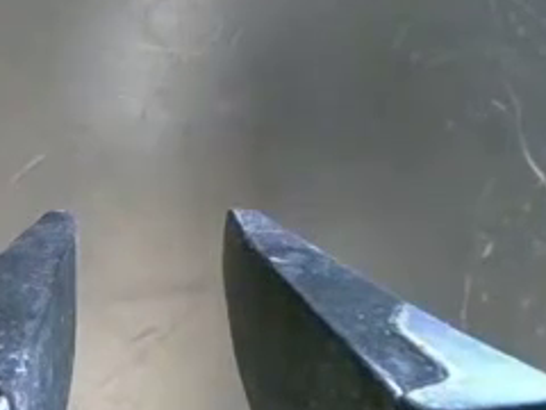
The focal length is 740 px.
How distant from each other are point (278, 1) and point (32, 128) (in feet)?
0.287

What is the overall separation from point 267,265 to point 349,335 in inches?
0.70

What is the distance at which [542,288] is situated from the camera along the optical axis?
0.809ft

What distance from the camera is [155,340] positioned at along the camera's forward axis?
0.801 feet

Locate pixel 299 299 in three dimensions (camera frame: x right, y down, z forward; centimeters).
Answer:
(0.2, 1.0, 8.3)

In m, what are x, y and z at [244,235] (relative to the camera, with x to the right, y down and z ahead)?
(-0.004, 0.004, 0.100)

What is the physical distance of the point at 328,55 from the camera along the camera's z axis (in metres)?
0.232

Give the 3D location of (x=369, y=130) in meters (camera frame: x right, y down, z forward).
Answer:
(0.028, -0.023, 0.236)

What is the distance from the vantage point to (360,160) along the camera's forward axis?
0.778 ft

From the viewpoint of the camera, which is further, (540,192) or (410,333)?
(540,192)

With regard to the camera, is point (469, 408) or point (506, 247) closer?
point (469, 408)

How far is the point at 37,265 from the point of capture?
0.266 feet

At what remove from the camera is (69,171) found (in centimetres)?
23.4

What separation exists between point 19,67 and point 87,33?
0.025m

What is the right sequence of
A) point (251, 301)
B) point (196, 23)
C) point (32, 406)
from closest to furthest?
point (32, 406) → point (251, 301) → point (196, 23)

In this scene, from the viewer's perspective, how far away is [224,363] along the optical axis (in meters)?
0.247

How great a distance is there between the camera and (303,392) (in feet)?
0.276

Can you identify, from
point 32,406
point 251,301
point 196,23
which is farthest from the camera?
point 196,23

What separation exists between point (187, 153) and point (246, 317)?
0.461 ft

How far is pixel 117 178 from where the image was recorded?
235mm

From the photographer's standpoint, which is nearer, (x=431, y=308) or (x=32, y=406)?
(x=32, y=406)

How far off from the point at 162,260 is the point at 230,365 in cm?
4.0

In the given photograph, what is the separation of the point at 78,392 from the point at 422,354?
7.73 inches
